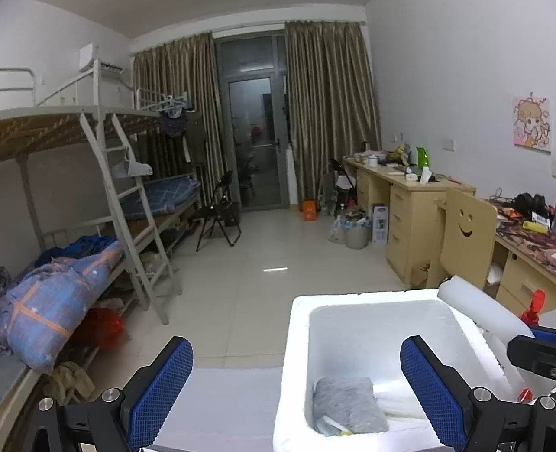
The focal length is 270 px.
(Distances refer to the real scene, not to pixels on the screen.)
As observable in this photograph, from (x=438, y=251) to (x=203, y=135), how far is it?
305.2 centimetres

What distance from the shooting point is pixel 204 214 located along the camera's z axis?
290.2 centimetres

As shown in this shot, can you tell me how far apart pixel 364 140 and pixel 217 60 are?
7.673 feet

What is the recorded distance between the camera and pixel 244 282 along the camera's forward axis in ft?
6.762

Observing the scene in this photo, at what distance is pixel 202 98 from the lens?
3221 millimetres

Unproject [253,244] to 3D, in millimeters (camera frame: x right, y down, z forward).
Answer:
(-255, 188, 2777)

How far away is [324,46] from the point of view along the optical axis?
3.005m

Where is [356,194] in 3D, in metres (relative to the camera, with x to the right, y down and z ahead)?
(0.875, -0.366, 2.921)

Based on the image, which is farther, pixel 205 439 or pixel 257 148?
pixel 257 148

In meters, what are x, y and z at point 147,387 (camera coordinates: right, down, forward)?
(-0.045, 0.052, 0.070)

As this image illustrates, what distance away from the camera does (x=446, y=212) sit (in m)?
1.085

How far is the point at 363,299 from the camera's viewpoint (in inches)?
9.93

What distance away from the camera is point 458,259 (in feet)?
3.320

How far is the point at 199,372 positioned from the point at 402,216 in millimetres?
1705

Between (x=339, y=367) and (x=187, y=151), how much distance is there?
10.453 feet

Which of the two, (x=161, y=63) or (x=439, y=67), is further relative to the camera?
(x=161, y=63)

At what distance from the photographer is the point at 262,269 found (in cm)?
224.4

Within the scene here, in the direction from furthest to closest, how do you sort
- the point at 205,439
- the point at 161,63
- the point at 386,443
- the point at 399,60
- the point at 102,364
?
the point at 161,63 → the point at 399,60 → the point at 102,364 → the point at 205,439 → the point at 386,443

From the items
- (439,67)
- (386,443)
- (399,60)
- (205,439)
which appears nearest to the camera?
(386,443)

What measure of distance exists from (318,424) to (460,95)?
7.223 feet

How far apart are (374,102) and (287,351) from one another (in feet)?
12.326

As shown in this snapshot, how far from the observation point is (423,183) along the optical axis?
1.590 metres

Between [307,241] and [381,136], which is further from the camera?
[381,136]
